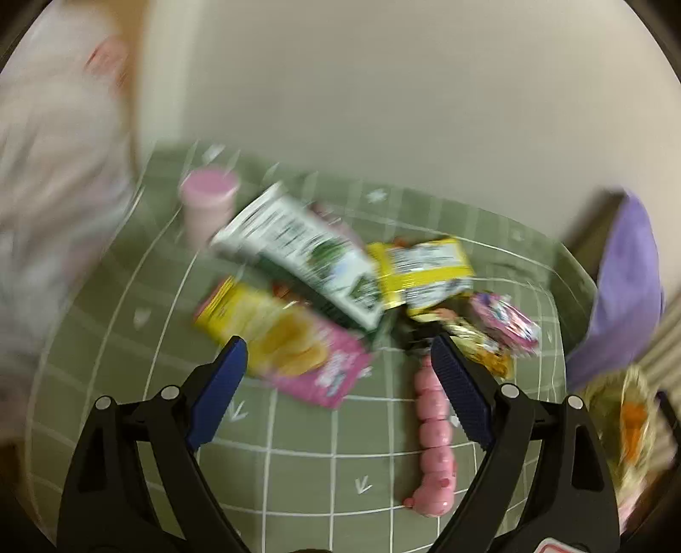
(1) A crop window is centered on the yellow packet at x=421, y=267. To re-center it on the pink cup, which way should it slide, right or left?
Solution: left
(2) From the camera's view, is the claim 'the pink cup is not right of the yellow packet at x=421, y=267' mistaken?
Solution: no
